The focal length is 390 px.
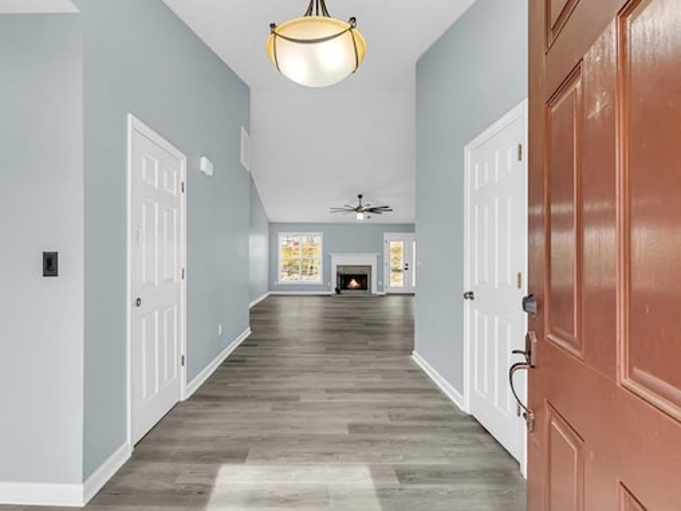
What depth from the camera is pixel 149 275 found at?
2.44 m

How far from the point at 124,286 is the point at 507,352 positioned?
7.46 ft

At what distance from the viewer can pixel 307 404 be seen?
2.99m

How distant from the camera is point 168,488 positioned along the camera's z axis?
1909 millimetres

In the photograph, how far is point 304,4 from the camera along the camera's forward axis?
9.29 ft

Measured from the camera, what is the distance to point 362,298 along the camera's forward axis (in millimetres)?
10237

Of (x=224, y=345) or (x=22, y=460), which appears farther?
(x=224, y=345)

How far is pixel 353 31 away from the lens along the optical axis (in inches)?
90.9

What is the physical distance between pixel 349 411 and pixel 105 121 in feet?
8.05

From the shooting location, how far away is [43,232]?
174cm

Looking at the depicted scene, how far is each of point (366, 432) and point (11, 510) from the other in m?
1.91

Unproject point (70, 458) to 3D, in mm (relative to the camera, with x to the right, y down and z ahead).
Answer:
(-1299, 971, 1764)

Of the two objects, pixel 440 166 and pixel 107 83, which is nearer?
pixel 107 83

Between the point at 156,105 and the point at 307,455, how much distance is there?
7.92ft

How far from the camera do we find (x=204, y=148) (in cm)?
336

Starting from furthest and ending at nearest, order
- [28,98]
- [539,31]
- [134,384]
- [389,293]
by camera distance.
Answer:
[389,293]
[134,384]
[28,98]
[539,31]

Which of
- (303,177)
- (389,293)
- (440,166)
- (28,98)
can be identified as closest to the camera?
(28,98)

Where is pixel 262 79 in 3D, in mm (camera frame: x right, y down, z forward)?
(-916, -2022, 4392)

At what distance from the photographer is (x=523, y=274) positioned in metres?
2.22

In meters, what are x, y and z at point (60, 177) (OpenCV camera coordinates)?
(-1.33, -0.37, 1.74)

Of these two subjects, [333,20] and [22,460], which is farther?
[333,20]

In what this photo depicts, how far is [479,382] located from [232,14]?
3.26 metres

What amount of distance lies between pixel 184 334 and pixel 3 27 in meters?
2.15
